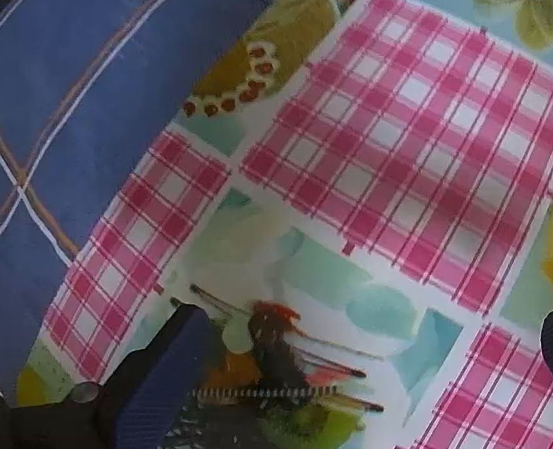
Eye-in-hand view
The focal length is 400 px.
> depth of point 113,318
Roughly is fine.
Estimated at 17 cm.
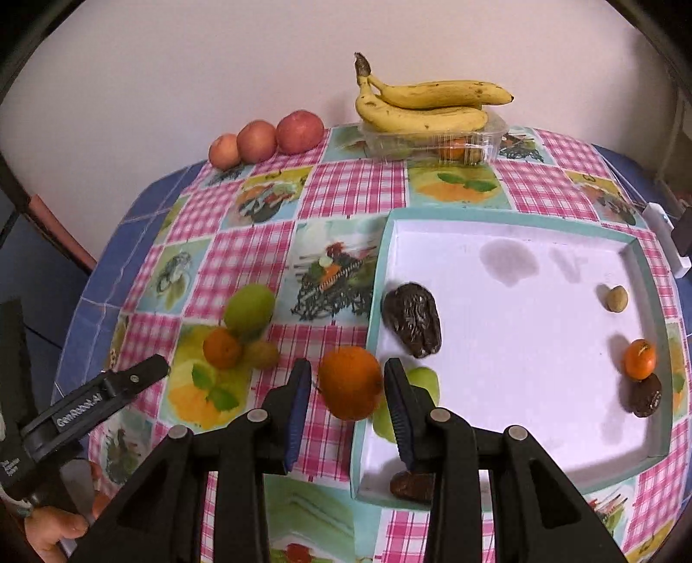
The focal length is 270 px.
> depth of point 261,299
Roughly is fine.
Estimated at 22 cm.
